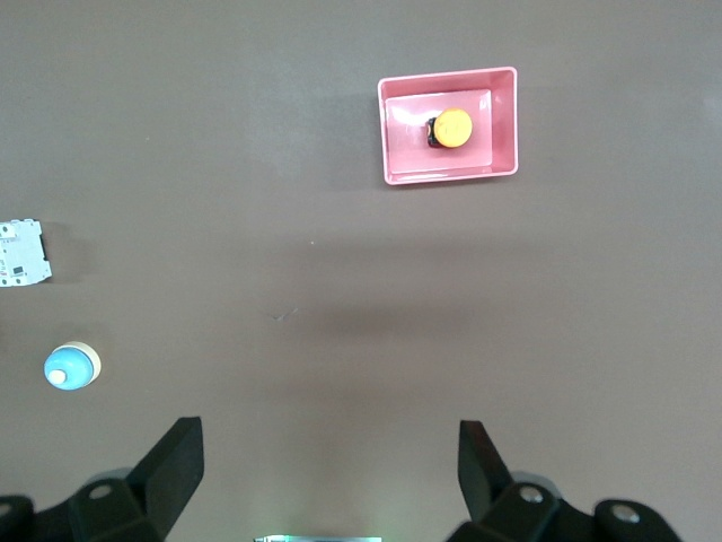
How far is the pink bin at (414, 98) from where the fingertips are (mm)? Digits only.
449
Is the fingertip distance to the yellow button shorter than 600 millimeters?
Yes
